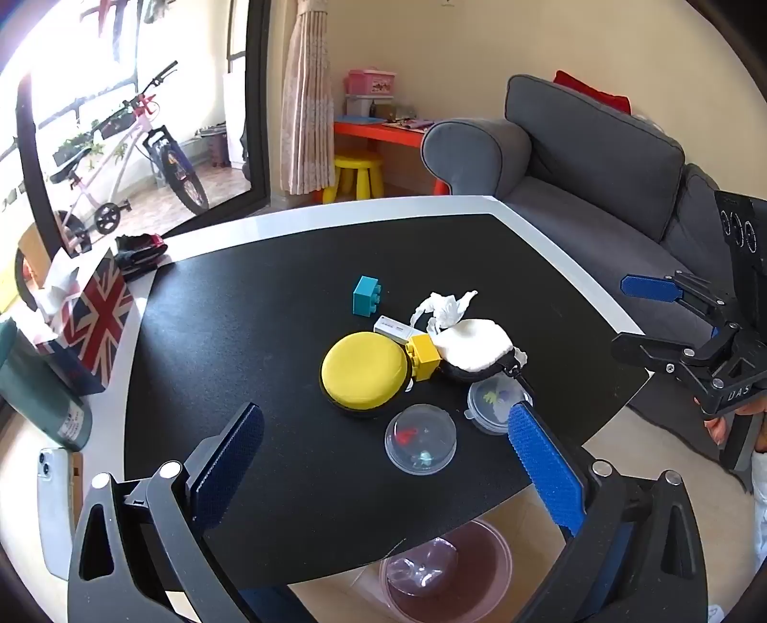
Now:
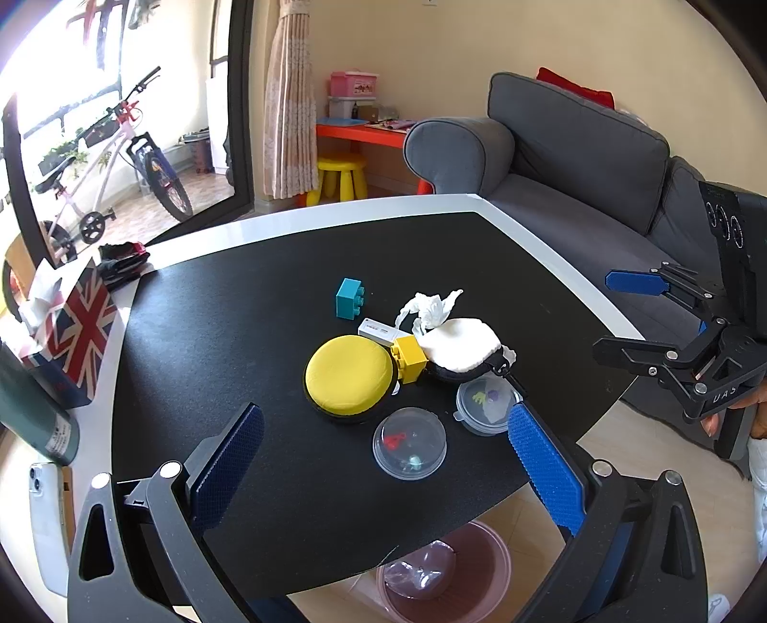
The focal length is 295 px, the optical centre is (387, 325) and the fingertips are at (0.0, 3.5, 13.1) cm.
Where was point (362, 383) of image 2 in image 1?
[377, 378]
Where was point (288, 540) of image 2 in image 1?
[297, 530]
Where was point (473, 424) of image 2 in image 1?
[483, 423]
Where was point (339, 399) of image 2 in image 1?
[353, 394]
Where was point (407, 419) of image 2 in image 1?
[419, 415]
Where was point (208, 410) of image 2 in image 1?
[223, 401]
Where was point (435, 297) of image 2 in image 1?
[450, 298]
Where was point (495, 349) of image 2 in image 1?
[507, 350]
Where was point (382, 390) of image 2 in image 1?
[396, 386]
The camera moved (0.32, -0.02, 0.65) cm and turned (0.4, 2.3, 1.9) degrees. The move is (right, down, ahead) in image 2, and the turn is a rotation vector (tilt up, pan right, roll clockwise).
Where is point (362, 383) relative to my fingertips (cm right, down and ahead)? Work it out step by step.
In image 1: (377, 378)
Lens distortion: small
Corrected for the turn = (377, 378) rotated by (-0.4, -2.3, -1.9) degrees = (367, 381)
Parallax in x = 367 - 362 = 5 px, too small to triangulate
Depth by eye ≈ 22.4 cm
Right of the camera = (x - centre x) × depth / focal length = (362 - 387) × 22.4 / 295 = -1.9 cm
Down from the camera = (y - centre y) × depth / focal length = (383 - 325) × 22.4 / 295 = 4.4 cm
Offset = (right, down, depth) - fingertips = (-1.9, 4.4, 22.4) - (0.0, 3.5, 13.1) = (-1.9, 0.9, 9.3) cm
Would the fingertips close on that exact spot? no
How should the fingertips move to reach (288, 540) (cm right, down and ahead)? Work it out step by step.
In image 1: (297, 530)
Lens distortion: too large to triangulate
Depth by eye ≈ 16.2 cm
Right of the camera ≈ -7.1 cm
Down from the camera ≈ 15.5 cm
Offset = (right, down, depth) - fingertips = (-7.1, 15.5, 16.2) - (0.0, 3.5, 13.1) = (-7.1, 12.0, 3.1) cm
Would the fingertips close on that exact spot? no
